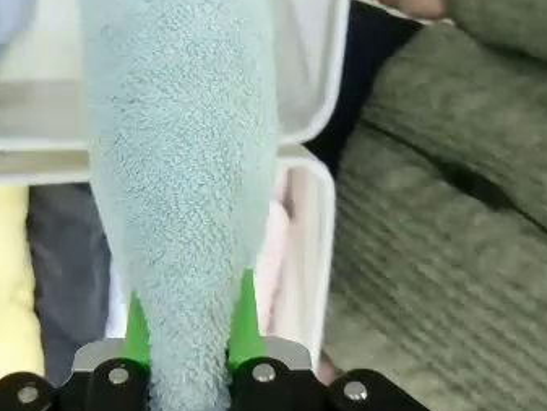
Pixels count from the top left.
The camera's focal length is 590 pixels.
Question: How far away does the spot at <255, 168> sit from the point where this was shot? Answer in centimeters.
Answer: 14.2 centimeters

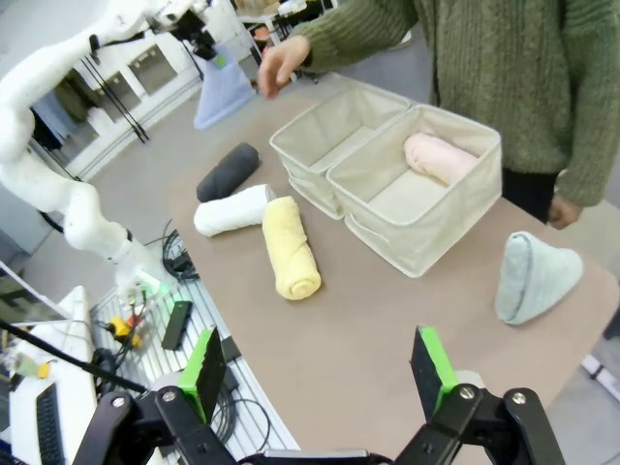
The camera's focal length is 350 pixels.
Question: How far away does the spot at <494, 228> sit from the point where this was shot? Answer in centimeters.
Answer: 61.3 centimeters

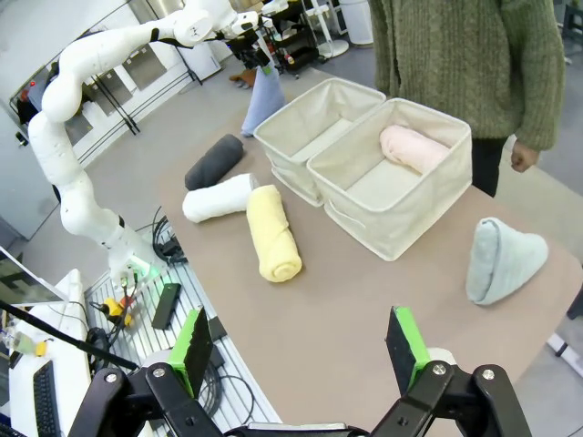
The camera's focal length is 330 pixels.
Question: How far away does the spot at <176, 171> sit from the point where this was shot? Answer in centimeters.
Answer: 109.5 centimeters

